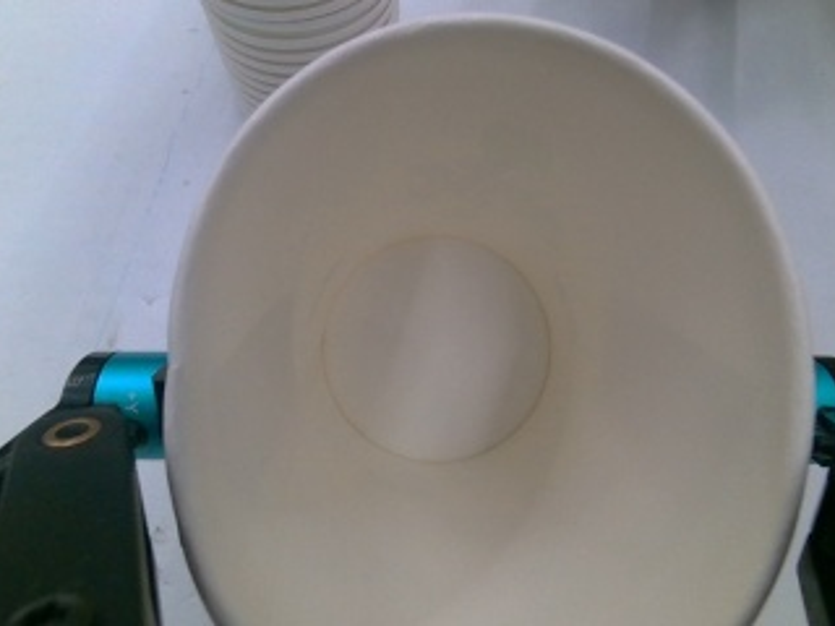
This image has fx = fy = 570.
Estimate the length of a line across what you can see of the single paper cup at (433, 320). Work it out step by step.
Actual size ≈ 8.2 cm
Opposite edges: (170, 320), (804, 320)
Apparent size = 804 − 170 = 634 px
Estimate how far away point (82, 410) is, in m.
0.072
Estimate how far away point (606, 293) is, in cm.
9.7
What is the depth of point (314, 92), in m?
0.077
